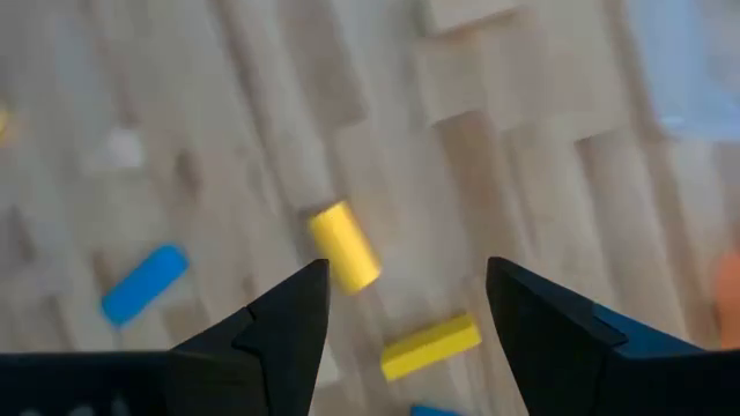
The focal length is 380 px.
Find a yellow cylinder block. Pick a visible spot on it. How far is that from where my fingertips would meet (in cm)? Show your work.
Where the fingertips would meet: at (412, 272), depth ≈ 10.9 cm
Yellow cylinder block: at (345, 245), depth ≈ 27.0 cm
Ahead = object depth - fingertip depth = 27.0 - 10.9 = 16.1 cm
Right of the fingertips ≈ -3.3 cm
Down from the fingertips ≈ 0.8 cm
Straight-line distance = √(ahead² + right² + down²) = √(16.1² + (-3.3)² + 0.8²) = 16.5 cm
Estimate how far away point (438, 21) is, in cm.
25.7
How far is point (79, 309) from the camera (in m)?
0.321
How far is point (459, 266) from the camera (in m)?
0.288
